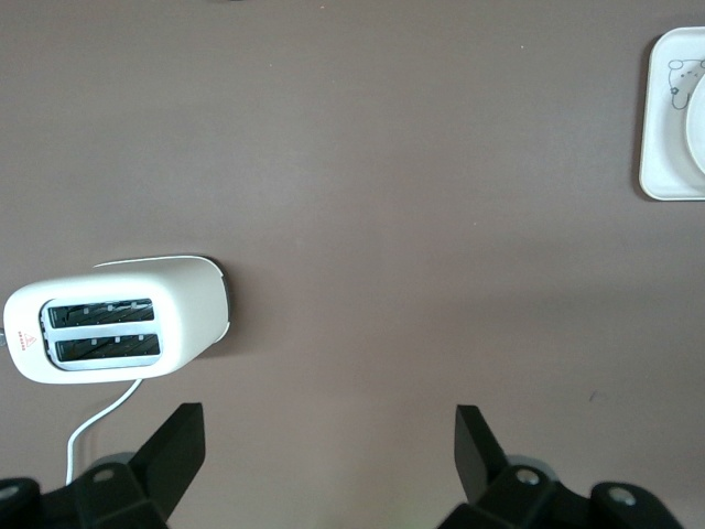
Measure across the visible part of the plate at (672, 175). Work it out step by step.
True size ≈ 22.1 cm
Edges: (672, 30), (672, 200)
Apparent size = 200 - 30 = 170 px
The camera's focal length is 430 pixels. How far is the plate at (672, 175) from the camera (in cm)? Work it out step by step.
Distance = focal length · true size / apparent size = 430 · 22.1 / 170 = 55.9 cm
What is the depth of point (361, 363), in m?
0.650
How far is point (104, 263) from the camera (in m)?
0.652
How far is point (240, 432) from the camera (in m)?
0.677
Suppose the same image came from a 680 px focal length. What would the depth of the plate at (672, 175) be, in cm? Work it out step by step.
Distance = focal length · true size / apparent size = 680 · 22.1 / 170 = 88.4 cm
